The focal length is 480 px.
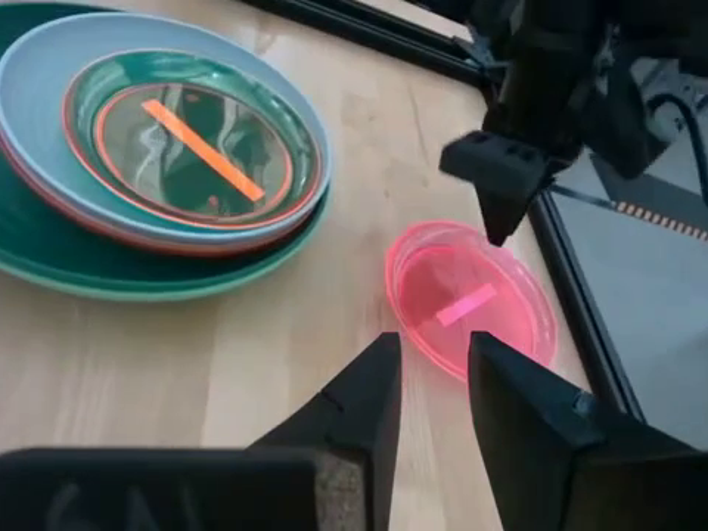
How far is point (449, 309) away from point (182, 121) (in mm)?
232

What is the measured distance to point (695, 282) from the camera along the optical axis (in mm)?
2309

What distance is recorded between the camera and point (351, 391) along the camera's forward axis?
7.4cm

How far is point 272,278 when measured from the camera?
12.98 inches

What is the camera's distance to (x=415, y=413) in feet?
1.00

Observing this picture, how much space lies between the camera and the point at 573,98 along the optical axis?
0.893 feet

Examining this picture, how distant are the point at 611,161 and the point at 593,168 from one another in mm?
2677

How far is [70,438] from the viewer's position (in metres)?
0.23

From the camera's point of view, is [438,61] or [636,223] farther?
[636,223]

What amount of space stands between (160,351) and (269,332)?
0.06 meters

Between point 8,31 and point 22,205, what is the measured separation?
0.14 m

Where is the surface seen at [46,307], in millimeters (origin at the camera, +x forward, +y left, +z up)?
(265, 164, -23)

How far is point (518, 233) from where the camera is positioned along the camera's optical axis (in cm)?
46.7

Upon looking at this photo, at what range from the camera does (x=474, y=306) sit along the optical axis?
14.88 inches

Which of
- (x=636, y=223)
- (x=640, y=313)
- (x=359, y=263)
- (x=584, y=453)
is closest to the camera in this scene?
(x=584, y=453)

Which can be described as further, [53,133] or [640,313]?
[640,313]

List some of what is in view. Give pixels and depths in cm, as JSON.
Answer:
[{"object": "orange-rimmed small plate", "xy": [192, 140], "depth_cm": 32.0}, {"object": "pale blue plate", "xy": [44, 74], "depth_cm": 28.9}]

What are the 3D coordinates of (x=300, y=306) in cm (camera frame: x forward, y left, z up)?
(32.4, 3.5, -2.7)
